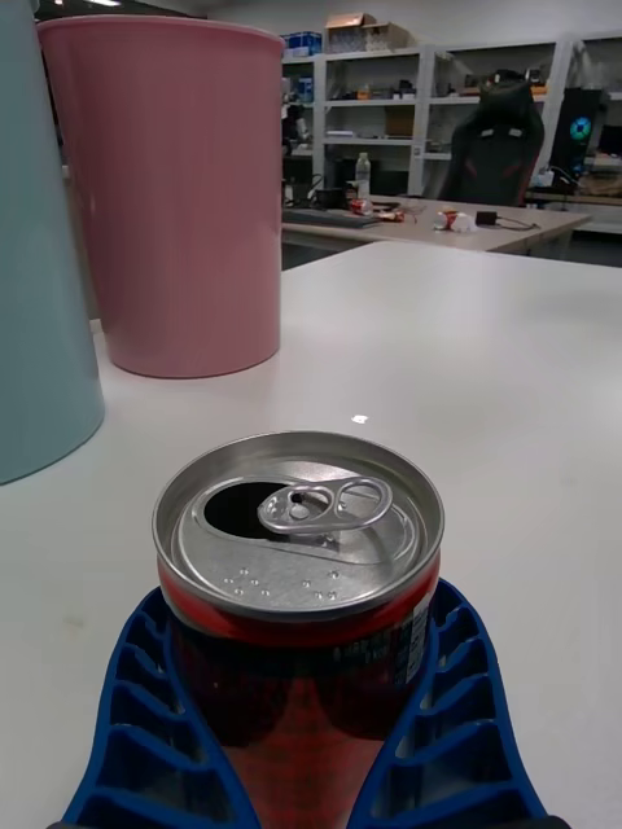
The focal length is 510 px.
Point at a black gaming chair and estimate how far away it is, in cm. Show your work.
Location: (498, 144)
Edge pixels: (455, 130), (540, 147)
Apparent size = √((540 - 455)² + (147 - 130)²) = 87 px
Actual size ≈ 48.2 cm
Depth = focal length × actual size / apparent size = 510 × 48.2 / 87 = 282.6 cm
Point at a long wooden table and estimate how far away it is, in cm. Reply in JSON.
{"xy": [429, 233], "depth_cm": 156.0}
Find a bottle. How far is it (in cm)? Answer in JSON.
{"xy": [366, 174], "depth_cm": 230.0}
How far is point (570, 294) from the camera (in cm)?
61.1
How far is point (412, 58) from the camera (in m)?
6.14
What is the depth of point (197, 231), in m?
0.34
